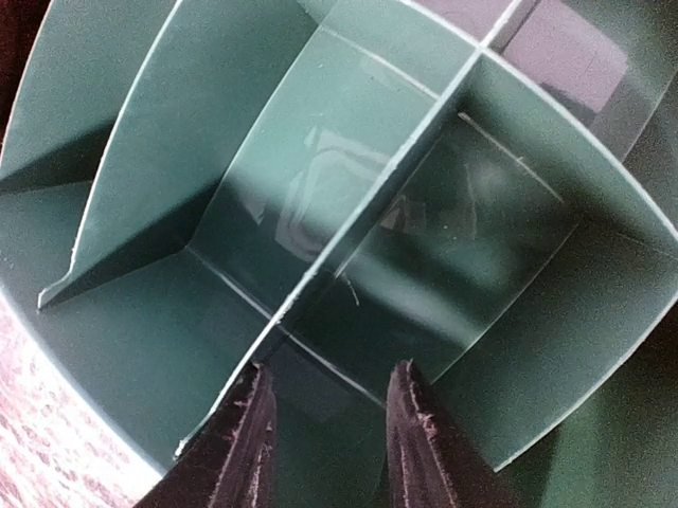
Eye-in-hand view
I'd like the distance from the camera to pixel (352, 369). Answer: 16.3 centimeters
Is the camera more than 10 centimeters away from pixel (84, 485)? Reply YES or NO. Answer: YES
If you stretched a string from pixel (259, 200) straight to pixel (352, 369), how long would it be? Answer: 8.9 centimeters
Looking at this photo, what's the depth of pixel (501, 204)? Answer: 14.0 centimeters
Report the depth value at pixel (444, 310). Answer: 15.4 centimeters
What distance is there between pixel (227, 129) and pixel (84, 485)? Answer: 25.2 centimeters
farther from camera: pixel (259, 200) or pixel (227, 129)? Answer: pixel (259, 200)
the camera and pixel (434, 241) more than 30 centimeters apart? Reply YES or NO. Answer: NO
